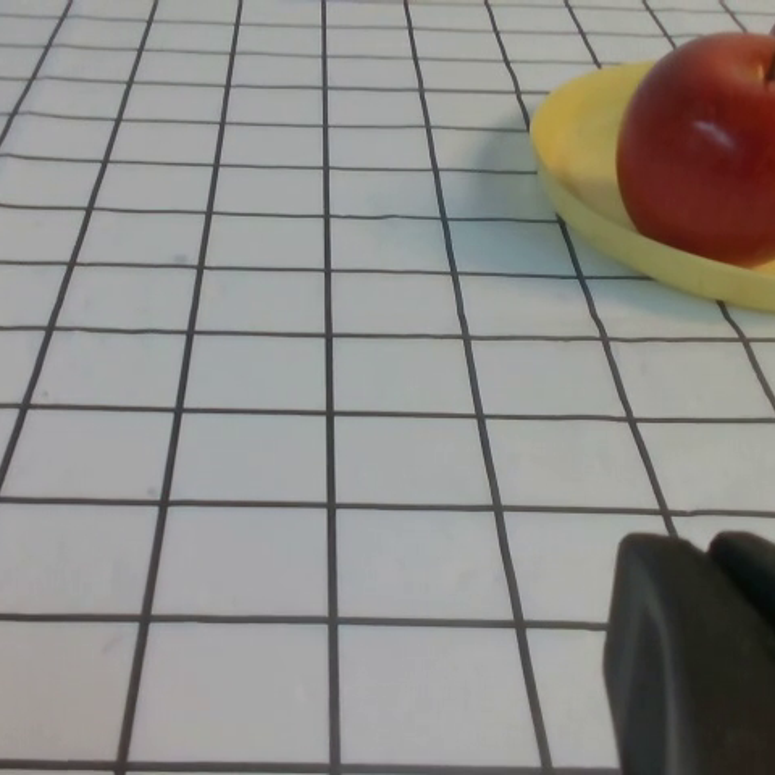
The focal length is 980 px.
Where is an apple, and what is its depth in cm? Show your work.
Location: (730, 141)
Edges: (728, 33), (728, 260)
Size in pixels = 260 - 33 = 227 px
True size: about 8.2 cm
Distance from the camera = focal length * true size / size in pixels = 980 * 8.2 / 227 = 35.4 cm
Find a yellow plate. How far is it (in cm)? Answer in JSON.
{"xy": [575, 121], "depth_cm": 44.9}
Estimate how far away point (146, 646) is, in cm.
24.8
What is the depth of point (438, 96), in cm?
49.0
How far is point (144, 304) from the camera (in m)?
0.35
